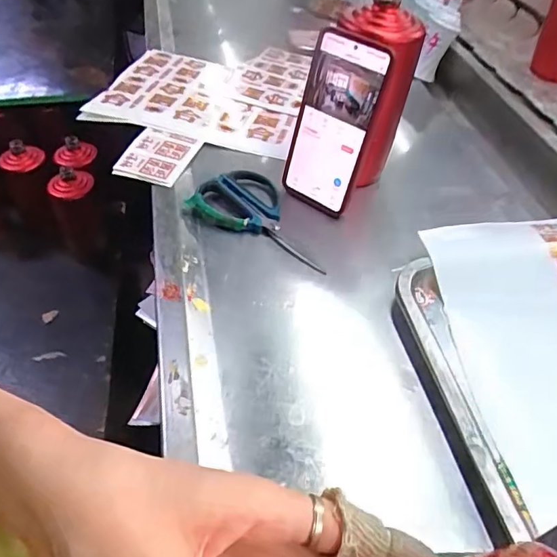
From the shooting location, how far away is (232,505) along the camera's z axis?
0.19 m

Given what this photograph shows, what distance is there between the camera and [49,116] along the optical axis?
1052 mm

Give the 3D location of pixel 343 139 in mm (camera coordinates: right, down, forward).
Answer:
(64, -138, 496)

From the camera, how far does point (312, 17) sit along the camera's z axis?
1.10 m

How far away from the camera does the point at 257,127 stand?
65.7cm

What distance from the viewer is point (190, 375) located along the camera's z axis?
38.0 cm

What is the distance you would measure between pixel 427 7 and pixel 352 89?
580mm

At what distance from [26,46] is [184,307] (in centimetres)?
114.1

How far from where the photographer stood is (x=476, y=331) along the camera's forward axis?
461 millimetres

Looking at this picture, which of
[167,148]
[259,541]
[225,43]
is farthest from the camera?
[225,43]

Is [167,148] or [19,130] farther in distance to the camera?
[19,130]

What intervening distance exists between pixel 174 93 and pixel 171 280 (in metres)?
0.35

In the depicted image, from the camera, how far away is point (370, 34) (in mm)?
473

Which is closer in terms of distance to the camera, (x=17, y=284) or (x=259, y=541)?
(x=259, y=541)

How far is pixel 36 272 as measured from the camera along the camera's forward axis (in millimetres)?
1012

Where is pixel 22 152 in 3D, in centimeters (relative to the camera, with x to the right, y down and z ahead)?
(-47.1, -23.1, 92.2)

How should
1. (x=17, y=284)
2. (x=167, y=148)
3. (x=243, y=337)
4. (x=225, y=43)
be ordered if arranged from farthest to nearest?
(x=225, y=43) > (x=17, y=284) > (x=167, y=148) > (x=243, y=337)

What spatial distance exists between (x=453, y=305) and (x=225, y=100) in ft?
1.43

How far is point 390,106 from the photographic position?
49.6 cm

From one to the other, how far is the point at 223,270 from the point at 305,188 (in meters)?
0.14

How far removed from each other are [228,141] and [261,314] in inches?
11.09

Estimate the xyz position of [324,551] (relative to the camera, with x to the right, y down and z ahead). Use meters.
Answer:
(0.019, 0.115, 0.212)

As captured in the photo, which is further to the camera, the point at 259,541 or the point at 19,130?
the point at 19,130
